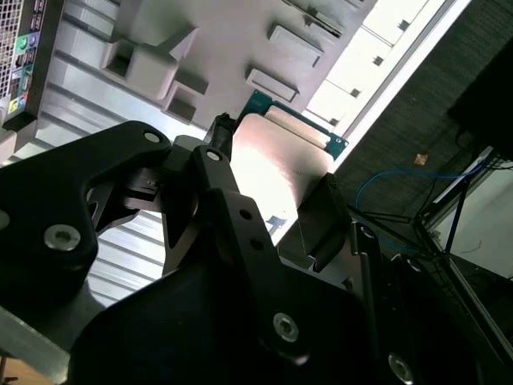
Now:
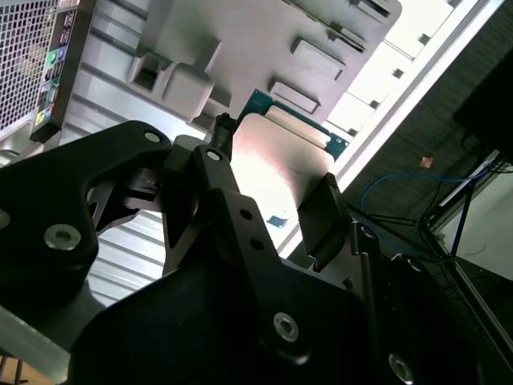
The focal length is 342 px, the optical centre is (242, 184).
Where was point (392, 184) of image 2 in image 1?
[387, 181]
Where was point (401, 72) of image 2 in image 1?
[381, 60]
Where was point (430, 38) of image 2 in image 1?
[409, 24]
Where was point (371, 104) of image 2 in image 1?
[352, 93]
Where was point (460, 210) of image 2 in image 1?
[454, 208]
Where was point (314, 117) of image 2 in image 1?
[293, 106]
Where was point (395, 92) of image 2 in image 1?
[376, 80]
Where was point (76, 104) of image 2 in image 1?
[52, 93]
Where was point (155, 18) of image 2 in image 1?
[128, 4]
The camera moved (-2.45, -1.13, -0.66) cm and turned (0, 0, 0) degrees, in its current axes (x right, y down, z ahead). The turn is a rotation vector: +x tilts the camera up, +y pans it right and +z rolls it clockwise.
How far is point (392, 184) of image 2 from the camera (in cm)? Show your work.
Same point in image 1: (387, 181)
Lens distortion: small
Corrected for the turn = (387, 181) rotated by (0, 0, 0) degrees = (387, 181)
Disparity in x = 387 - 392 = -5 px, too small to triangulate
Estimated depth ≈ 138.9 cm
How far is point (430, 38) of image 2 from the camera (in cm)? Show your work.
Same point in image 1: (409, 24)
Lens distortion: small
Corrected for the turn = (409, 24) rotated by (0, 0, 0) degrees = (409, 24)
Disparity in x = 409 - 430 = -21 px
Pixels from centre = 409 - 242 = 167 px
Depth = (focal length × move right - pixels from centre × move ahead) / disparity = (342 × (-2.45) - 167 × (-0.66)) / (-21) = (-837.9 - (-110.22)) / (-21) = -727.68 / (-21) = 34.7 cm
